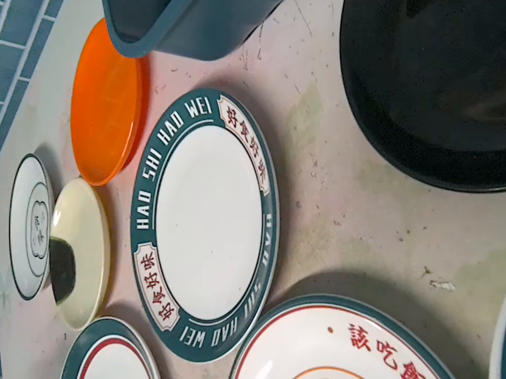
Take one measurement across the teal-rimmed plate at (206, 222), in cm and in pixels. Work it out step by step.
Actual size ≈ 17.9 cm
Edge pixels: (200, 89), (208, 361)
Size in the image = √((208 - 200)² + (361 - 89)²) = 272 px
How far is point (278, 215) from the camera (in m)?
0.266
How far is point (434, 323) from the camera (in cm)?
21.5
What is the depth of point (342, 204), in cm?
25.4
